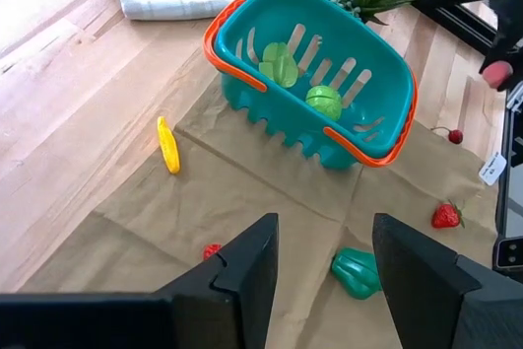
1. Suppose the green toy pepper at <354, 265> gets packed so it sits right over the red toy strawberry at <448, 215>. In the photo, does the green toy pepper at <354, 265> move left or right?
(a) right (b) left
a
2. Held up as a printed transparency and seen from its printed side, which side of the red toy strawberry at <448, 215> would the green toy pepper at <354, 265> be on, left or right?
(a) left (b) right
a
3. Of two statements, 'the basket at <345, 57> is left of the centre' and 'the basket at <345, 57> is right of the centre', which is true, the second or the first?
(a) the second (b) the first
a
